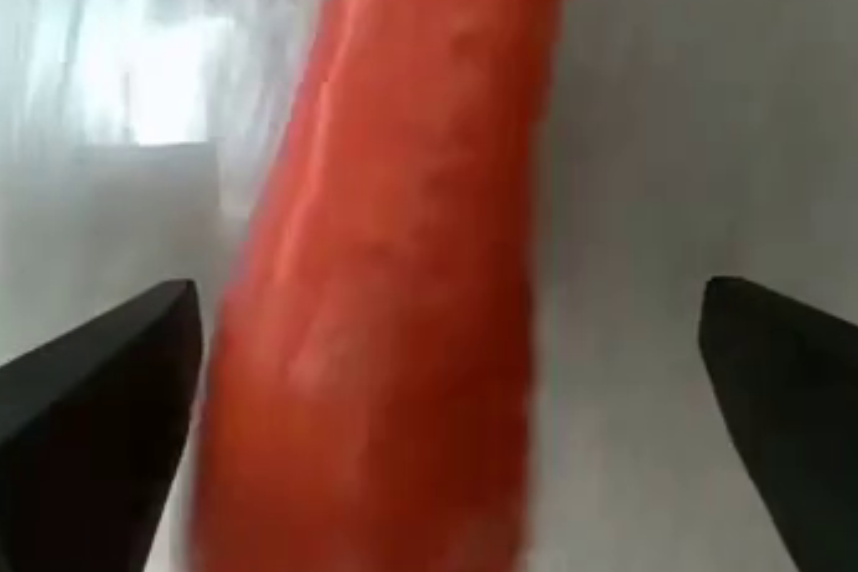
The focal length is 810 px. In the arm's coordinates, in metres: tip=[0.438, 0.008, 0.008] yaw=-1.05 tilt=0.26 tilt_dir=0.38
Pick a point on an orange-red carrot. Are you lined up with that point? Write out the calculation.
Orange-red carrot: pixel (406, 147)
Going straight down, the gripper lands at: (450, 319)
Error right in the image ≈ -0.007 m
Error up in the image ≈ 0.024 m
Image right, in the arm's axes = (cos(yaw), sin(yaw)) = (cos(-1.05), sin(-1.05)) = (0.498, -0.867)
Image up, in the arm's axes = (-sin(yaw), cos(yaw)) = (0.867, 0.498)
Move = error right × image right + error up × image up = -0.007 × (0.498, -0.867) + 0.024 × (0.867, 0.498) = (0.017, 0.018) m
Goal = tip + move = (0.438, 0.008) + (0.017, 0.018) = (0.455, 0.026) m
Distance to move = √(0.017² + 0.018²) = 0.025 m
Lined up (within 0.02 m)? 0.025 ≥ 0.02, so no
